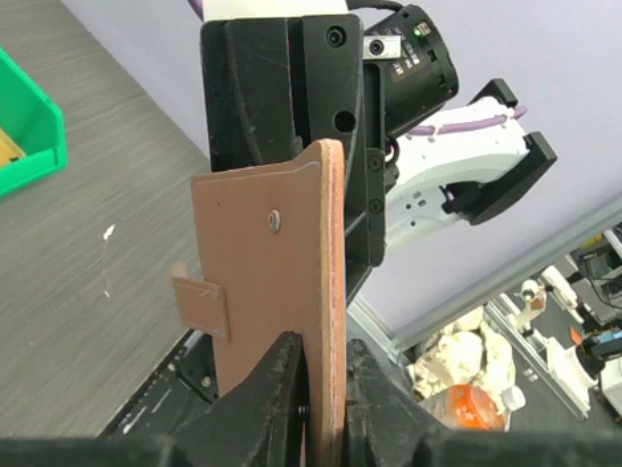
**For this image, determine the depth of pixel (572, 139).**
79.9 cm

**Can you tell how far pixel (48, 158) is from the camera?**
64.8 cm

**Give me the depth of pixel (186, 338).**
69.2 cm

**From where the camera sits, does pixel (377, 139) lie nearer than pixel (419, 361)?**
yes

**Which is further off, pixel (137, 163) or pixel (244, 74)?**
pixel (137, 163)

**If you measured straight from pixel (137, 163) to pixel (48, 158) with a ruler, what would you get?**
17.6 cm

